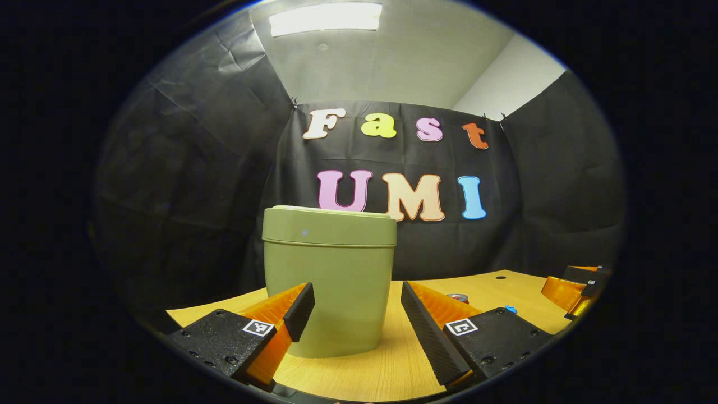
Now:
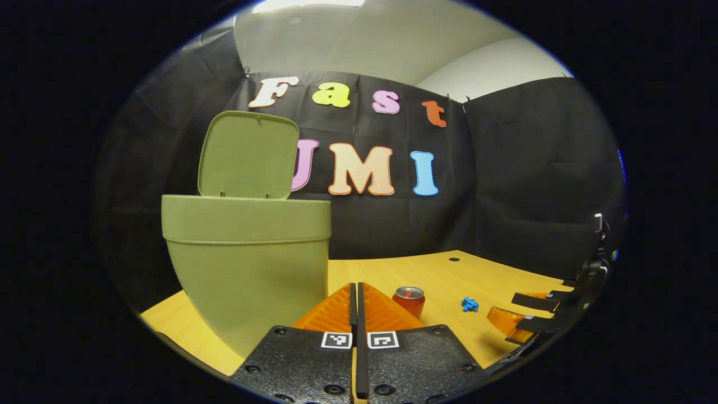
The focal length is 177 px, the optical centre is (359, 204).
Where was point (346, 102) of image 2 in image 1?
[393, 132]
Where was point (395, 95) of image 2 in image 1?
[436, 122]
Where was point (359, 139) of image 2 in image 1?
[409, 168]
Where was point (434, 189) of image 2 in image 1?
[482, 213]
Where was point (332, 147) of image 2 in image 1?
[384, 177]
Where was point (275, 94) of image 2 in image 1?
[326, 126]
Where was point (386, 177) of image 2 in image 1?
[436, 203]
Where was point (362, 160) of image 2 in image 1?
[413, 188]
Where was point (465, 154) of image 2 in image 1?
[508, 173]
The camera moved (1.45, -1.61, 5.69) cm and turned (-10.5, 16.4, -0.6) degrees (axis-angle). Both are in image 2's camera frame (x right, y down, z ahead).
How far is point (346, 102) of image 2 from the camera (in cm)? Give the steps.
Same point in image 1: (393, 132)
Lens distortion: too large to triangulate
Depth ~ 84.5 cm
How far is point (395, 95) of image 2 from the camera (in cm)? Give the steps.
Same point in image 1: (436, 122)
Lens distortion: too large to triangulate
Depth ~ 91.2 cm
